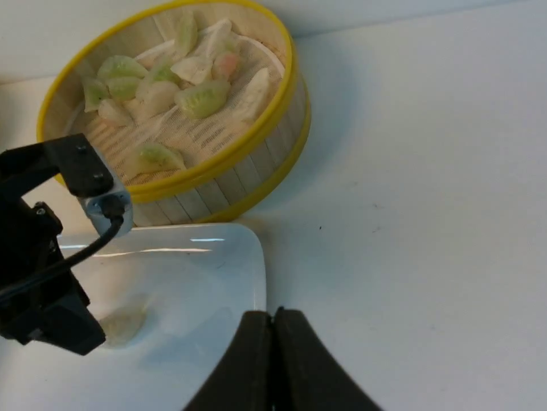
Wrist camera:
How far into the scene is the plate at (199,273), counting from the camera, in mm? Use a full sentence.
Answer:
From where the picture was taken, the plate at (199,273) is about 423 mm away.
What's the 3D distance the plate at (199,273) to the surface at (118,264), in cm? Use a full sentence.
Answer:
A straight line from the plate at (199,273) to the surface at (118,264) would be 8.1 cm long.
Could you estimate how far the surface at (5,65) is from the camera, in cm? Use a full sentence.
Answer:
Looking through the camera, the surface at (5,65) is about 64.9 cm away.
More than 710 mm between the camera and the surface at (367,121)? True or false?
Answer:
False.
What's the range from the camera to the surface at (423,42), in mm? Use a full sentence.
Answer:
Along the camera's viewing axis, the surface at (423,42) is 516 mm out.
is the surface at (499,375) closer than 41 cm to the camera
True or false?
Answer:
True.
